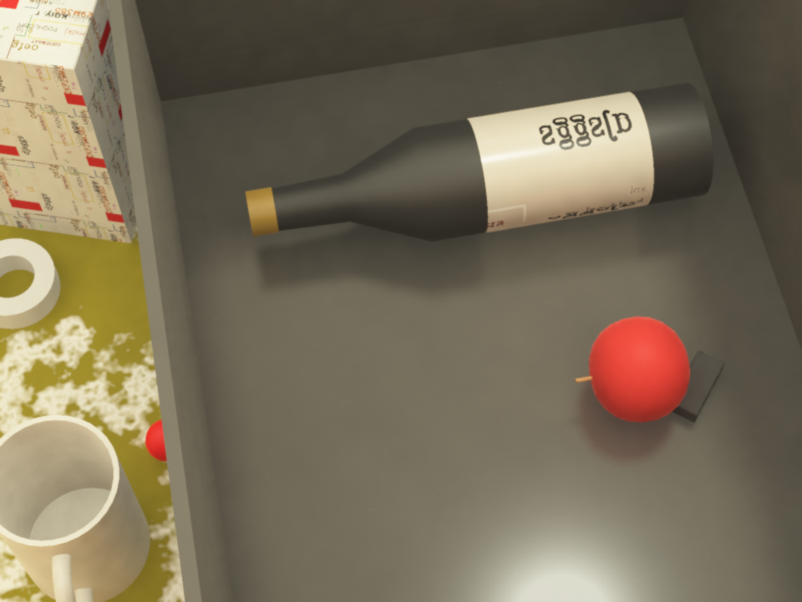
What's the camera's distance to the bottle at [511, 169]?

~0.952 m

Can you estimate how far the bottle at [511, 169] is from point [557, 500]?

~0.211 m

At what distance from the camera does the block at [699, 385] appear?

~0.944 m

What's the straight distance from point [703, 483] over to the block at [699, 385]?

~0.063 m

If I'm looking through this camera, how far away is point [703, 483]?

~0.926 m

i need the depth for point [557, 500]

~0.921 m

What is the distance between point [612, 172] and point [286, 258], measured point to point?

~0.224 m

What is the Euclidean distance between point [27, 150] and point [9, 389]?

~0.156 m

